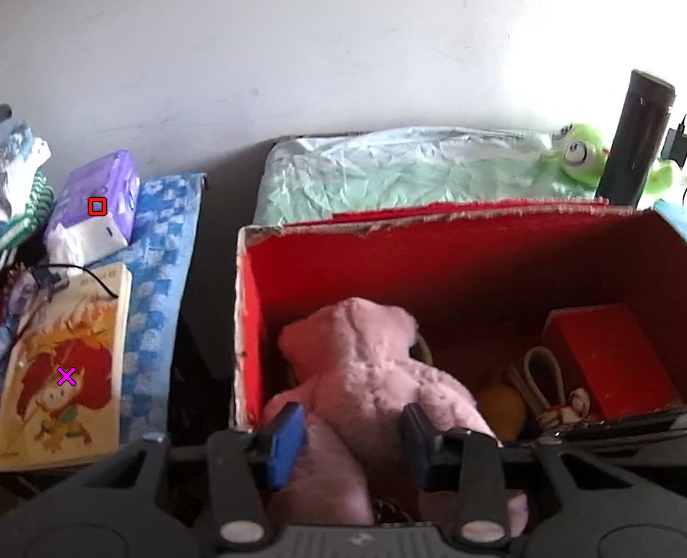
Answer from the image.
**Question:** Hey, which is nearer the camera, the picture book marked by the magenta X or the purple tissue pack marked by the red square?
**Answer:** the picture book

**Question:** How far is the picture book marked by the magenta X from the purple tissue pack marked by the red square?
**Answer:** 7.7 in

